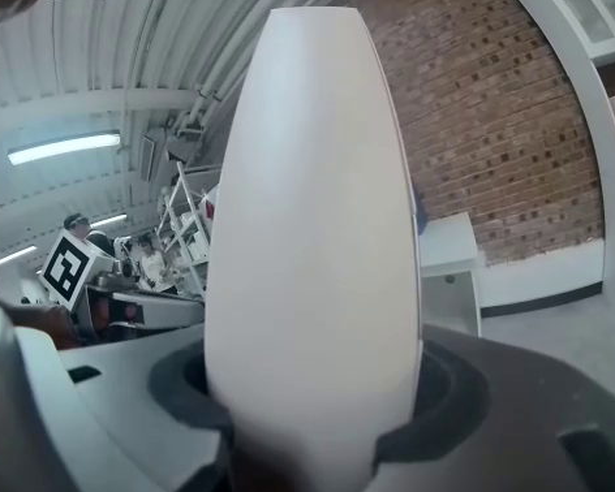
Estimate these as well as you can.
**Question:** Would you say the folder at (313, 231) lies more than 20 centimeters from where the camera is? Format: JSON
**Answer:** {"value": false}

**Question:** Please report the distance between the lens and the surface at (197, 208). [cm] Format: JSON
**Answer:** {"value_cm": 172.8}

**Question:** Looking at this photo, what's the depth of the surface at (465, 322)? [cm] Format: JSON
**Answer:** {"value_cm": 98.4}

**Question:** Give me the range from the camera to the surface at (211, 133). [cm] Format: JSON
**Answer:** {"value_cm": 223.9}

